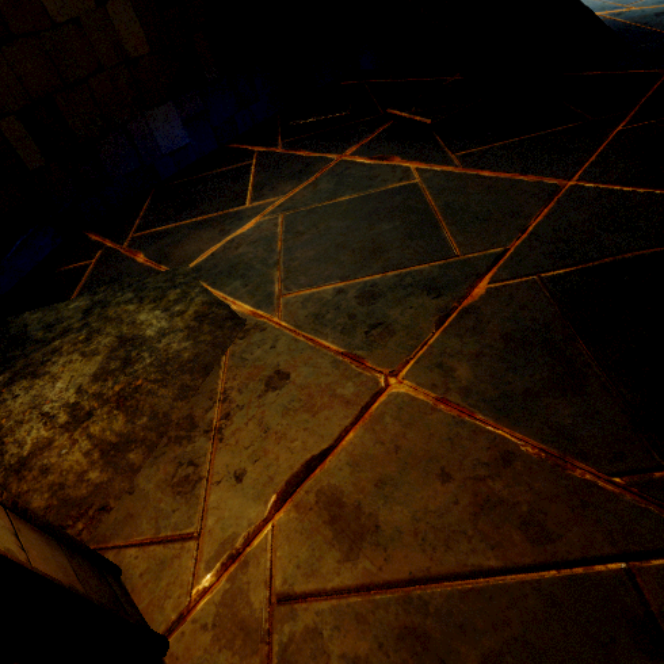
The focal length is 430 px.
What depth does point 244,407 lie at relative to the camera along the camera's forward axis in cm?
296

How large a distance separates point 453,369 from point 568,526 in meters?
1.08

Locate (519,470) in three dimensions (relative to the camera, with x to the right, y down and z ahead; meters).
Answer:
(0.96, 0.71, 2.28)

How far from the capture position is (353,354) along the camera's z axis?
10.2 feet

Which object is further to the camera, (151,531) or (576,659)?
(151,531)

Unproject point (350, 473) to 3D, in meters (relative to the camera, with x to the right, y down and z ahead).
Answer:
(0.10, 0.80, 2.45)

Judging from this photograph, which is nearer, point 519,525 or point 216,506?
point 519,525

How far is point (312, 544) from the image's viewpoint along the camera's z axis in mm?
2202

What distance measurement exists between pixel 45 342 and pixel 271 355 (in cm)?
221

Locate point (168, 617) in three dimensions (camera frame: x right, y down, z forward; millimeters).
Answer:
(-816, 1415, 2071)

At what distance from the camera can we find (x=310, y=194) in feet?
16.9

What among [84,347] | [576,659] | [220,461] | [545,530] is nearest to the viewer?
[576,659]

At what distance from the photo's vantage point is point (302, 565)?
7.00ft

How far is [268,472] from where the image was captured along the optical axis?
255 cm

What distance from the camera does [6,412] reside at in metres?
3.10

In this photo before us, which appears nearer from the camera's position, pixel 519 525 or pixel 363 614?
pixel 363 614

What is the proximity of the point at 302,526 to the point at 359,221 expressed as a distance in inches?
122

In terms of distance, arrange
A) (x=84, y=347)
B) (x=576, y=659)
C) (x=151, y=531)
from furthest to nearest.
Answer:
(x=84, y=347), (x=151, y=531), (x=576, y=659)

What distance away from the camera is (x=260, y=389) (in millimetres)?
3054

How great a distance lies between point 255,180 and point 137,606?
5.05 meters

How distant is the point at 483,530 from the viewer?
210 centimetres

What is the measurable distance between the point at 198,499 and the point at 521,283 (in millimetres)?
2677

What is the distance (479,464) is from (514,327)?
108cm
